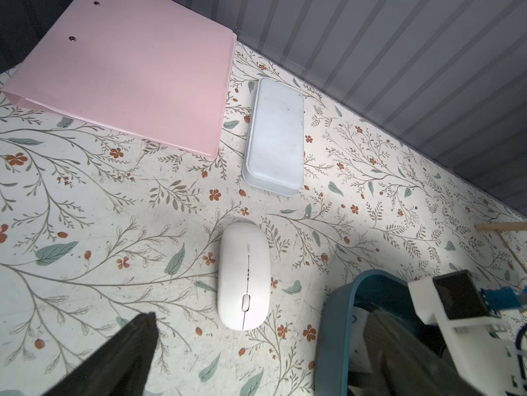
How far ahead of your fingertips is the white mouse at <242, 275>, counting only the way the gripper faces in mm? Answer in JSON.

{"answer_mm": 113}

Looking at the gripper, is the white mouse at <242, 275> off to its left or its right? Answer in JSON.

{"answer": "left"}

